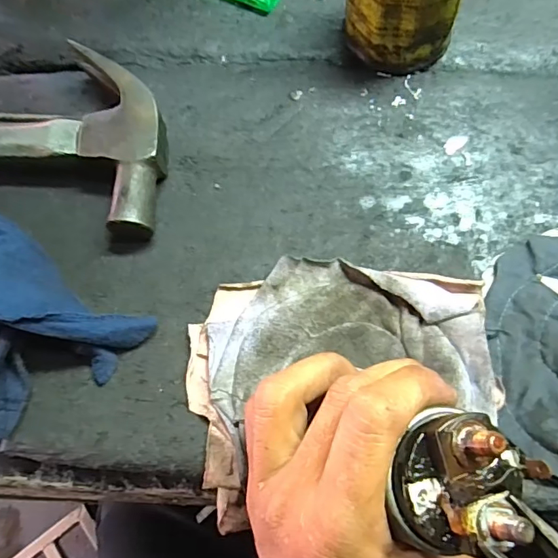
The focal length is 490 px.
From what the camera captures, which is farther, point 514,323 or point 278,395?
point 514,323

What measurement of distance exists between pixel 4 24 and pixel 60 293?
0.788 feet

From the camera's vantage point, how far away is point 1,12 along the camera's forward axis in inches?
15.92

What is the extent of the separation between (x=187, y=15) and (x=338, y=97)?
13.5 cm

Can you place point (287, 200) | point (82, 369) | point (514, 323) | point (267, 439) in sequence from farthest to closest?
point (287, 200) → point (82, 369) → point (514, 323) → point (267, 439)

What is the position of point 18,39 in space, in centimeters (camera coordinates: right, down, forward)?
(-19.4, -17.8, 39.3)

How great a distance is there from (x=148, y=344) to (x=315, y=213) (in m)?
0.131

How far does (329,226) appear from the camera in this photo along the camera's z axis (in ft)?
1.016

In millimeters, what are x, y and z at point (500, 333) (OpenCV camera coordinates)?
(123, 31, 262)

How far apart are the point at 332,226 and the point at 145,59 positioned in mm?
193

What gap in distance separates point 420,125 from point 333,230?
0.316ft

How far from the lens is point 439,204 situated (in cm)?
30.8

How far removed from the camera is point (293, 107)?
0.343m

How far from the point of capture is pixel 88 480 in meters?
0.287

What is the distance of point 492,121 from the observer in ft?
1.071

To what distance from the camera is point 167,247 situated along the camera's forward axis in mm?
319

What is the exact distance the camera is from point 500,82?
0.340 metres

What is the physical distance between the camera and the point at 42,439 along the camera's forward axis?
0.273 meters

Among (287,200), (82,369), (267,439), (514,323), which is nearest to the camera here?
(267,439)

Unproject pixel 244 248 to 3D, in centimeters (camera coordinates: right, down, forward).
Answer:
(-2.0, -1.8, 31.1)

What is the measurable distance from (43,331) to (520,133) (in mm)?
315

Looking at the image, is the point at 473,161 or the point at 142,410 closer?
the point at 142,410

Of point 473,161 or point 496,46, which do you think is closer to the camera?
point 473,161
